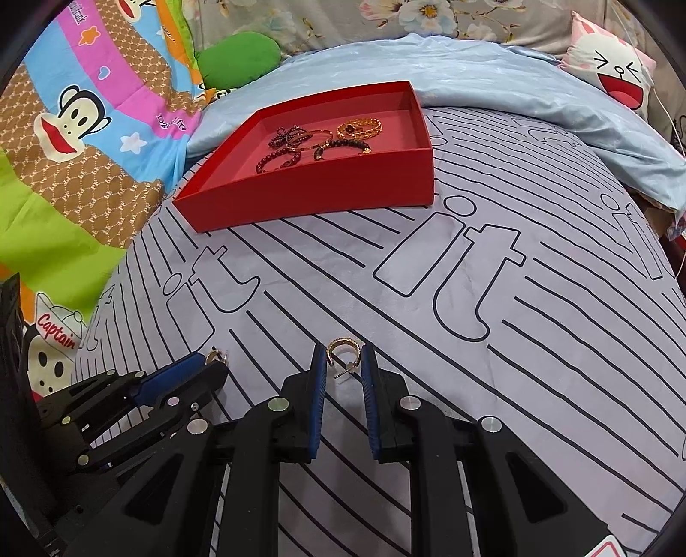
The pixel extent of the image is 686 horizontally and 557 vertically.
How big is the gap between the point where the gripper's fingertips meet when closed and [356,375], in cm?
1.3

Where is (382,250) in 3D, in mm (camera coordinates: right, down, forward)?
(26, -26, 176)

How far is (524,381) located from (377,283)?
4.11 inches

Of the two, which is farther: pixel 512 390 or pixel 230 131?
pixel 230 131

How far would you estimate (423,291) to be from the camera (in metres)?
0.15

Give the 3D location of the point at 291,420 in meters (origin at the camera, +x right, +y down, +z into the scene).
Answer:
(-0.016, 0.041, 0.074)

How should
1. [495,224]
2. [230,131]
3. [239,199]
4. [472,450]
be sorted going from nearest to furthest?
1. [472,450]
2. [495,224]
3. [239,199]
4. [230,131]

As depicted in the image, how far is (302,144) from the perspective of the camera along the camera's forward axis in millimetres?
308

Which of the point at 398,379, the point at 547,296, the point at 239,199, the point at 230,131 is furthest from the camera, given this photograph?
the point at 230,131

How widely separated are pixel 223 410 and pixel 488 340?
0.522ft

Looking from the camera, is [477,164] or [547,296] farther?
[477,164]

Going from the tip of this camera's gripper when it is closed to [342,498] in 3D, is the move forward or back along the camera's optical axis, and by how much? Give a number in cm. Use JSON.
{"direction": "back", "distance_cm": 2.9}

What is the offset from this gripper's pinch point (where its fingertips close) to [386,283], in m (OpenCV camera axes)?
(0.025, -0.039, 0.032)

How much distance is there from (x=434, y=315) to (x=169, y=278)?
239mm

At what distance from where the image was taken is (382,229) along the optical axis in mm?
186

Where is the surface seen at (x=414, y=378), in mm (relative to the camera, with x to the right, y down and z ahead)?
(36, 46, 127)

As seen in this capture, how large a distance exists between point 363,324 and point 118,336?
9.98 inches

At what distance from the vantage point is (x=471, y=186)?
193mm

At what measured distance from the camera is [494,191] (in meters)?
0.18

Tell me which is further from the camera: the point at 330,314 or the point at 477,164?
the point at 477,164

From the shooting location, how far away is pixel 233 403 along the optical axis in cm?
14.1

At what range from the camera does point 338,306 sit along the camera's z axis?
161 mm

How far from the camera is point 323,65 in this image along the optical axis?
1.796 ft

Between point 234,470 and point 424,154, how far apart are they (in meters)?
0.18

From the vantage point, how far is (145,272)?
9.59 inches

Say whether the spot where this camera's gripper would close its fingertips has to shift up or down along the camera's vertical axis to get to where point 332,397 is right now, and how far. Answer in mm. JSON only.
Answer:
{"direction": "down", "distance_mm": 21}

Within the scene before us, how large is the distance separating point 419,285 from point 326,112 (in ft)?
1.06
